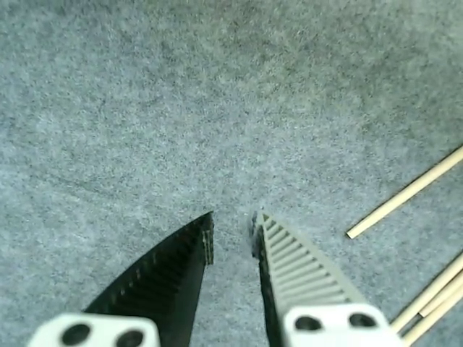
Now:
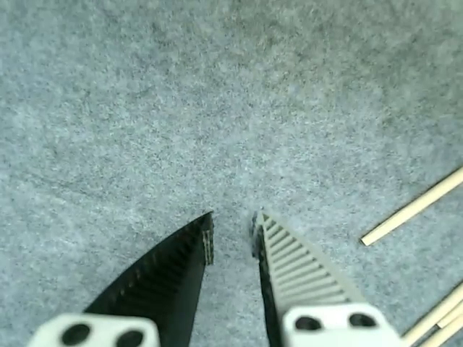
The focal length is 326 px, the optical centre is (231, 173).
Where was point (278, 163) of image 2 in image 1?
[271, 163]
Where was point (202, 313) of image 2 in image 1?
[203, 304]
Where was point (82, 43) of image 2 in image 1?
[100, 59]
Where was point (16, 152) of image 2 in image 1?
[37, 154]
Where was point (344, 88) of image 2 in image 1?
[328, 98]
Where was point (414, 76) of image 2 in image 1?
[388, 88]
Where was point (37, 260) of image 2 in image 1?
[51, 254]
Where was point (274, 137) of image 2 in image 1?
[267, 140]
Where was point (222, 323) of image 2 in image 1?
[221, 314]
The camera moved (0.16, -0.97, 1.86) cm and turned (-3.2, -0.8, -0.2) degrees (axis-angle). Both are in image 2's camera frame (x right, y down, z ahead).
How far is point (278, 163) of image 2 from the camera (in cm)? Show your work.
Match in image 1: (271, 163)
Lens distortion: small
Corrected for the turn = (271, 163) rotated by (3.2, 0.8, 0.2) degrees = (276, 145)
Disparity in y = 145 - 163 = -18 px
Pixels from centre = 145 - 173 = -28 px
Depth = (focal length * move down - pixels from centre * move ahead) / disparity = (326 * (-0.97) - (-28) * 1.86) / (-18) = (-316.22 - (-52.08)) / (-18) = -264.14 / (-18) = 14.7 cm
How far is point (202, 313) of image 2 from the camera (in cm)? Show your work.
Match in image 1: (203, 304)
Lens distortion: small
Corrected for the turn = (203, 304) rotated by (3.2, 0.8, 0.2) degrees = (208, 283)
Disparity in y = 283 - 313 = -30 px
Pixels from centre = 283 - 173 = 110 px
Depth = (focal length * move down - pixels from centre * move ahead) / disparity = (326 * (-0.97) - 110 * 1.86) / (-30) = (-316.22 - 204.6) / (-30) = -520.82 / (-30) = 17.4 cm
